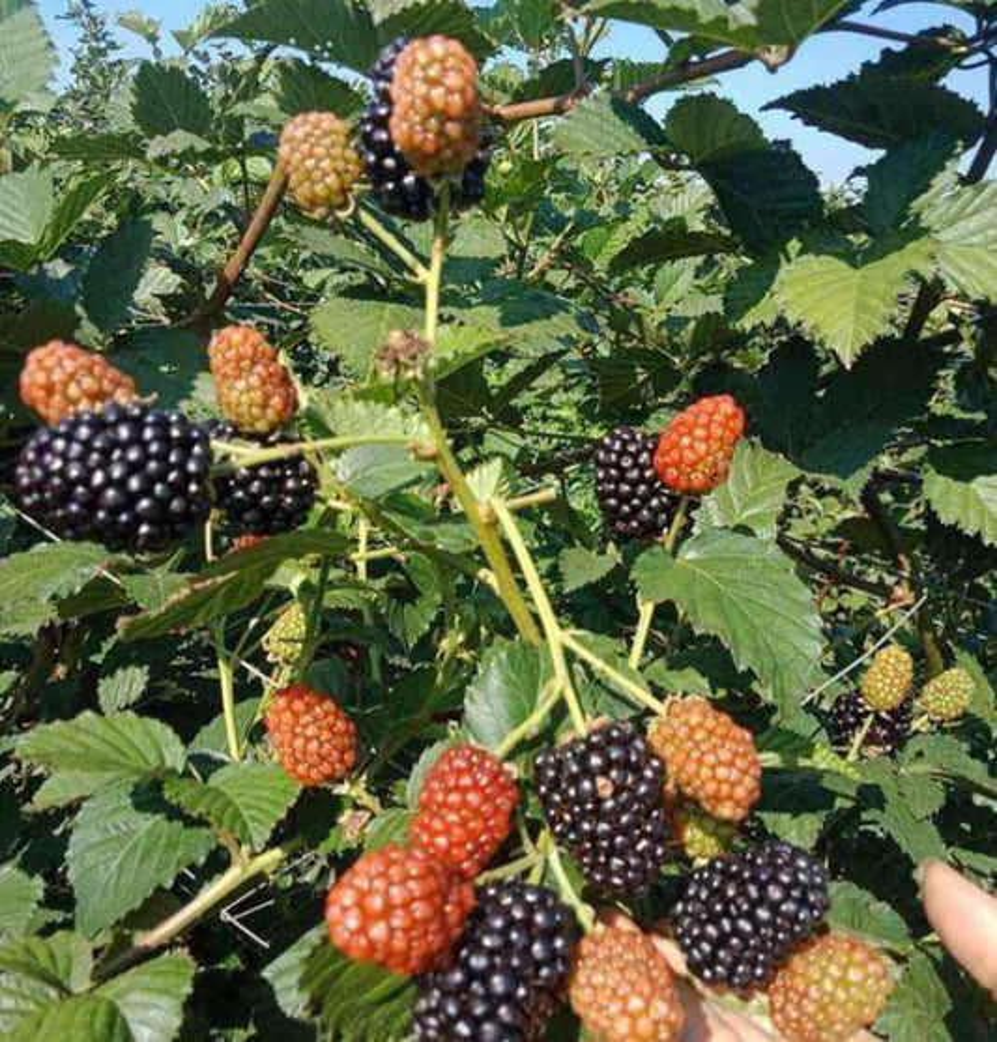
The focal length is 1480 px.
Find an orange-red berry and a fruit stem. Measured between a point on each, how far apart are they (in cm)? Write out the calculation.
Orange-red berry: pixel (399, 910), depth ≈ 23.9 cm
Fruit stem: pixel (543, 612), depth ≈ 26.6 cm
Gap in the image plane ≈ 5.2 cm
Depth gap = 26.6 - 23.9 = 2.7 cm
Total distance = √(gap in the image plane² + depth gap²) = √(5.2² + 2.7²) = 5.9 cm
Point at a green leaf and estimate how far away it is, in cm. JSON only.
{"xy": [743, 605], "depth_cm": 31.1}
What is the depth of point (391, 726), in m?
0.319
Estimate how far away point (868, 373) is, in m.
0.399
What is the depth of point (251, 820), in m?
0.286
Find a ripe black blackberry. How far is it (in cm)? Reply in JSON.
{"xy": [116, 477], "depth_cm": 24.0}
